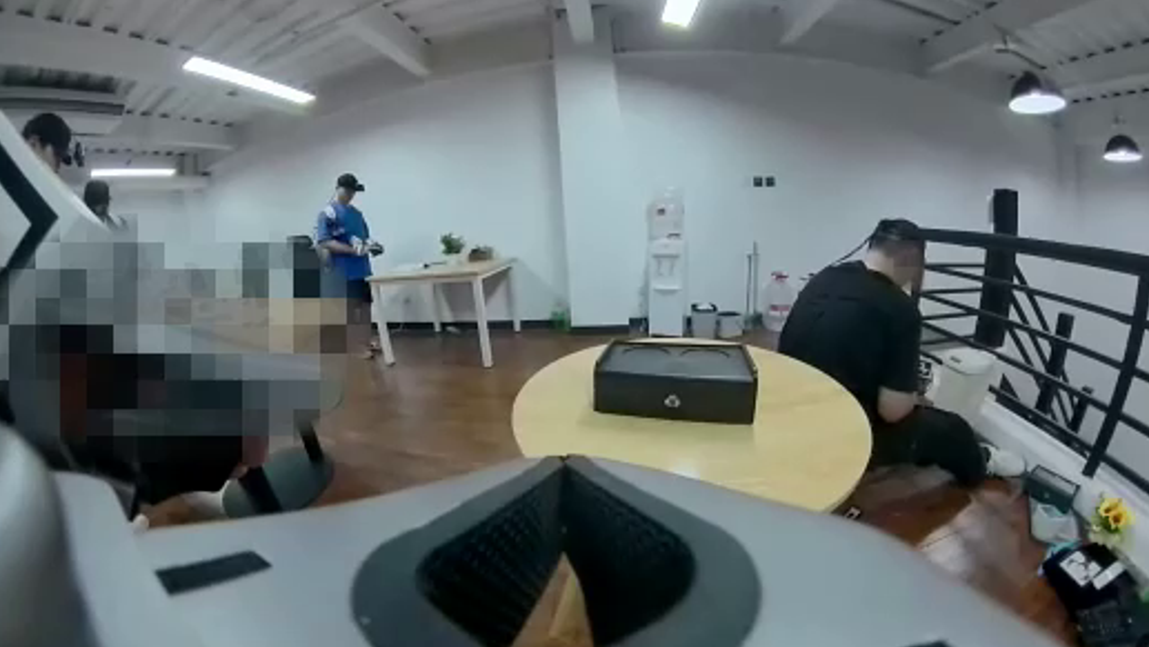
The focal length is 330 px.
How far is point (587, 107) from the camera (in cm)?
273.5
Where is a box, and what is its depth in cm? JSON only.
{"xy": [672, 379], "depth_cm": 47.7}
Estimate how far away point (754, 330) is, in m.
2.879
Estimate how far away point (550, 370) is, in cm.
71.0
